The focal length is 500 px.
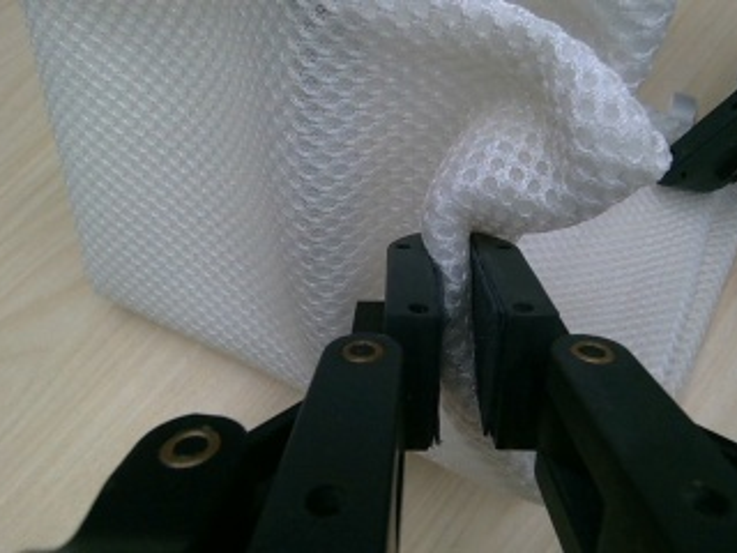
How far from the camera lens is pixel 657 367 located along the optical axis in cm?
16.8

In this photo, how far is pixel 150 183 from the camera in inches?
6.05

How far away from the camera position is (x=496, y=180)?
9.2 centimetres

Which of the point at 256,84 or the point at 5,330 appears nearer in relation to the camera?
the point at 256,84

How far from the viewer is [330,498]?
0.169ft

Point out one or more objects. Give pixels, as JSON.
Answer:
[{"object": "mesh bag", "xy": [480, 150]}]

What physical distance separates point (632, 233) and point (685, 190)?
30mm

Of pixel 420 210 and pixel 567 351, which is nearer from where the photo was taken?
pixel 567 351

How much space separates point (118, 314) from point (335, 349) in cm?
16.1

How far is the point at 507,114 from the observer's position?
0.305 ft

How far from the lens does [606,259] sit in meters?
0.185

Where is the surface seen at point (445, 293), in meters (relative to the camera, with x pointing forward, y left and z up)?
(0.097, -0.015, -0.003)

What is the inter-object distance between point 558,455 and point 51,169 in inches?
9.71

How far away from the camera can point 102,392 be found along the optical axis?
19.4 cm

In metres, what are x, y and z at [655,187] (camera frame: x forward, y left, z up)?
(0.193, -0.117, 0.036)

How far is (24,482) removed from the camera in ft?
0.606

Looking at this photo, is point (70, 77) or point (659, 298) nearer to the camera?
point (70, 77)

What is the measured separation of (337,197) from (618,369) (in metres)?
0.071
